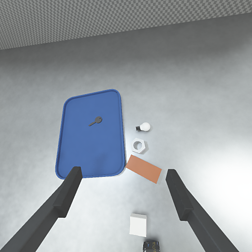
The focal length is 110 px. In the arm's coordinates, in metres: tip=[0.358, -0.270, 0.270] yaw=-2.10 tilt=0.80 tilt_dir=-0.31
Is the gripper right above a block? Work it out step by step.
Block: at (143, 169)
Where the gripper would land if lowered vertically: (139, 169)
Error right in the picture ≈ 0.011 m
Error up in the picture ≈ 0.002 m
Picture right, in the arm's axes = (cos(yaw), sin(yaw)) = (cos(-2.10), sin(-2.10)) = (-0.505, -0.863)
Picture up, in the arm's axes = (-sin(yaw), cos(yaw)) = (0.863, -0.505)
Move = error right · picture right + error up · picture up = 0.011 · (-0.505, -0.863) + 0.002 · (0.863, -0.505) = (-0.004, -0.011) m
Goal = tip + move = (0.358, -0.270) + (-0.004, -0.011) = (0.354, -0.281) m
Length of the move = √((-0.004)² + (-0.011)²) = 0.012 m
Lined up (within 0.02 m)? 0.012 < 0.02, so yes
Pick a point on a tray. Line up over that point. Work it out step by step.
Tray: at (94, 139)
Where the gripper would land if lowered vertically: (139, 169)
Error right in the picture ≈ -0.148 m
Error up in the picture ≈ 0.086 m
Picture right, in the arm's axes = (cos(yaw), sin(yaw)) = (cos(-2.10), sin(-2.10)) = (-0.505, -0.863)
Picture up, in the arm's axes = (-sin(yaw), cos(yaw)) = (0.863, -0.505)
Move = error right · picture right + error up · picture up = -0.148 · (-0.505, -0.863) + 0.086 · (0.863, -0.505) = (0.149, 0.084) m
Goal = tip + move = (0.358, -0.270) + (0.149, 0.084) = (0.507, -0.186) m
Length of the move = √(0.149² + 0.084²) = 0.171 m
Lined up before moving (within 0.02 m)? 0.171 ≥ 0.02, so no
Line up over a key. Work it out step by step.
Key: at (97, 120)
Where the gripper would land if lowered vertically: (139, 169)
Error right in the picture ≈ -0.145 m
Error up in the picture ≈ 0.150 m
Picture right, in the arm's axes = (cos(yaw), sin(yaw)) = (cos(-2.10), sin(-2.10)) = (-0.505, -0.863)
Picture up, in the arm's axes = (-sin(yaw), cos(yaw)) = (0.863, -0.505)
Move = error right · picture right + error up · picture up = -0.145 · (-0.505, -0.863) + 0.150 · (0.863, -0.505) = (0.203, 0.049) m
Goal = tip + move = (0.358, -0.270) + (0.203, 0.049) = (0.561, -0.221) m
Length of the move = √(0.203² + 0.049²) = 0.209 m
Lined up before moving (within 0.02 m)? 0.209 ≥ 0.02, so no
